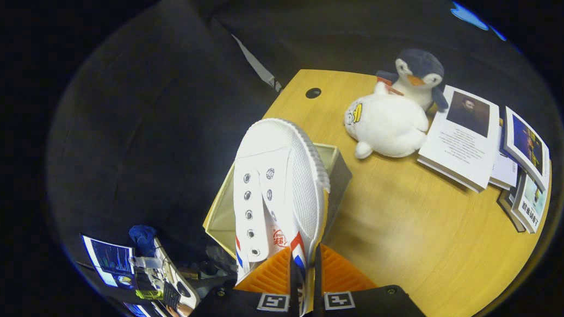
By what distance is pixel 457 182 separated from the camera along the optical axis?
25.2 cm

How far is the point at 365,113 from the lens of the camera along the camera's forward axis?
0.337 metres

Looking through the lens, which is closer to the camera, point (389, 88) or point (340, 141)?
point (389, 88)

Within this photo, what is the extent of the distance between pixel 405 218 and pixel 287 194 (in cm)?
32.1

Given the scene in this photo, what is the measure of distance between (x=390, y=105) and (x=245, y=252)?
37.6 cm

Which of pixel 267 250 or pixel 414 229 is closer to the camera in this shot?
pixel 267 250

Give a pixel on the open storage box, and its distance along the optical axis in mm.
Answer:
(340, 164), 290 mm

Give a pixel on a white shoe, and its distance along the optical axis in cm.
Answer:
(279, 186), 13.6 cm

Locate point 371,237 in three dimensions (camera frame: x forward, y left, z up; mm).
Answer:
(310, -188, -191)

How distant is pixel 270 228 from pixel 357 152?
0.984 ft

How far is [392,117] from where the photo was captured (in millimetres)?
298

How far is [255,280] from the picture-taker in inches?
3.15

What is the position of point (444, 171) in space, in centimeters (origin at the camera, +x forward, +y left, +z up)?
(25.0, -32.5, -1.9)

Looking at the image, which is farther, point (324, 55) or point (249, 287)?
point (324, 55)

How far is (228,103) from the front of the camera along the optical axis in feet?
2.950

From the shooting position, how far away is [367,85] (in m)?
0.503

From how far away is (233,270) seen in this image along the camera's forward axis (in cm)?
82.9

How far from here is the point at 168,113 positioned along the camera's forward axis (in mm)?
720

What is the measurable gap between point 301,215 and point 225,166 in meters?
0.993
